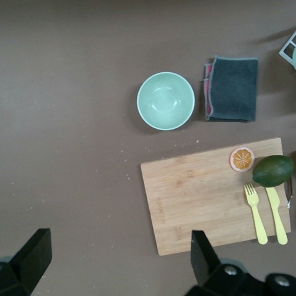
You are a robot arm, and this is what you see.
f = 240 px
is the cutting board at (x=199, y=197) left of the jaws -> nope
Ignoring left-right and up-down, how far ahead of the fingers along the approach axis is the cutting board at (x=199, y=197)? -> 15.4 inches
